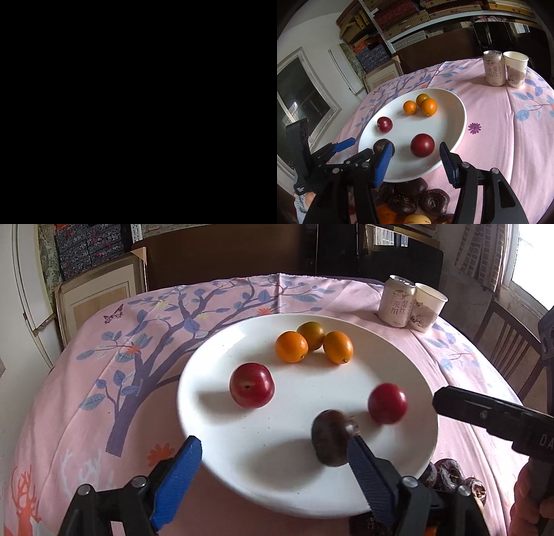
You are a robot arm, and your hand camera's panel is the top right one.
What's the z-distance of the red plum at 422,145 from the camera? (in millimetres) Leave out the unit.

161

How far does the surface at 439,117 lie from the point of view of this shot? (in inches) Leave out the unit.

9.0

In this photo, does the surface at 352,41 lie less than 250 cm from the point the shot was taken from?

yes

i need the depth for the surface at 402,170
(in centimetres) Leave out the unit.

16.9

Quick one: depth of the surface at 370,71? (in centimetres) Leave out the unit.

125.0

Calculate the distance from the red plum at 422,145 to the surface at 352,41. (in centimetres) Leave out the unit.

173.6

